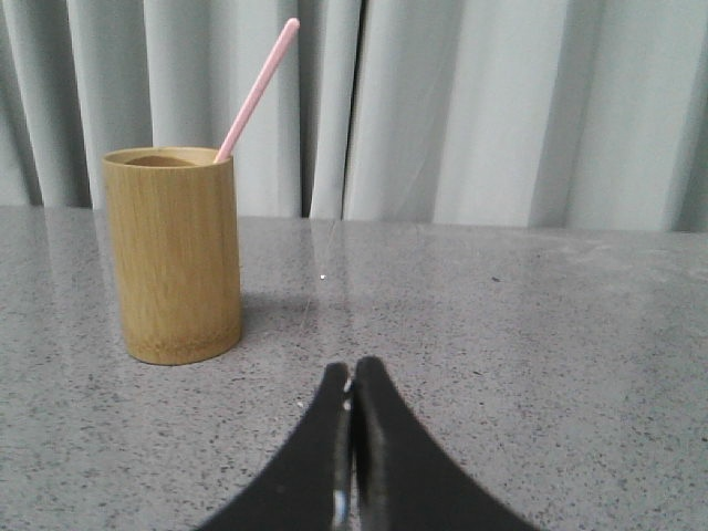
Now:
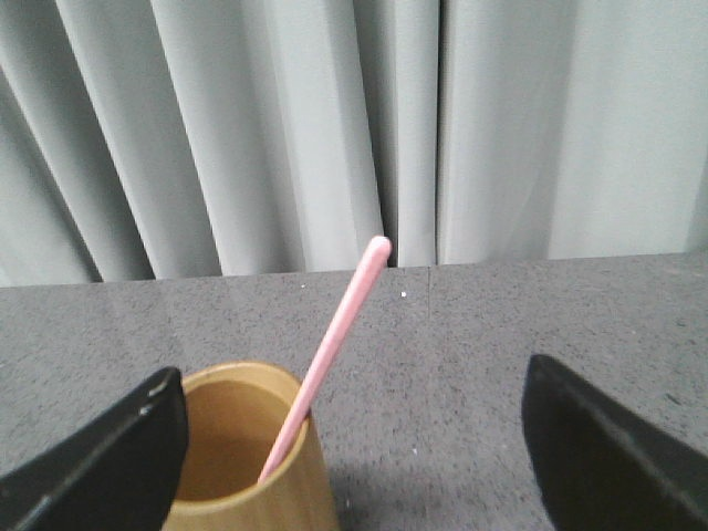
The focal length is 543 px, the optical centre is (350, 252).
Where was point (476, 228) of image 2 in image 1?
[374, 191]
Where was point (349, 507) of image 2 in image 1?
[246, 307]
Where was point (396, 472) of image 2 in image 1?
[286, 296]
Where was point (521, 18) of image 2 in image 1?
[416, 31]
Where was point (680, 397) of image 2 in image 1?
[501, 279]
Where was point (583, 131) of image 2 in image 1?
[458, 126]
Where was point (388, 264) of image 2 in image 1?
[302, 215]
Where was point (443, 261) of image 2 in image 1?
[346, 217]
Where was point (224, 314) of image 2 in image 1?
hidden
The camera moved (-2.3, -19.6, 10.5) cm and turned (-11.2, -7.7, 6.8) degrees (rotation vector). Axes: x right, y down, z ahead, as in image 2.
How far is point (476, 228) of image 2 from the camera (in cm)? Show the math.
Same point in image 1: (374, 191)
Lens distortion: small
With the camera's turn undone = (374, 191) rotated by (11.2, 7.7, -6.8) degrees = (436, 71)
Shift in y = 71 - 228 = -157 px
Pixels from centre = 71 - 252 = -181 px
Depth = (focal length × move down - pixels from centre × move ahead) / shift = (543 × (-19.6) - (-181) × 10.5) / (-157) = (-10642.8 - (-1900.5)) / (-157) = -8742.3 / (-157) = 55.7 cm
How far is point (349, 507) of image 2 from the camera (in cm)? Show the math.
Same point in image 1: (246, 307)
Lens distortion: small
With the camera's turn undone = (246, 307) rotated by (11.2, 7.7, -6.8) degrees = (321, 208)
Shift in y = 208 - 507 = -299 px
Pixels from centre = 208 - 252 = -44 px
Depth = (focal length × move down - pixels from centre × move ahead) / shift = (543 × (-19.6) - (-44) × 10.5) / (-299) = (-10642.8 - (-462)) / (-299) = -10180.8 / (-299) = 34.0 cm
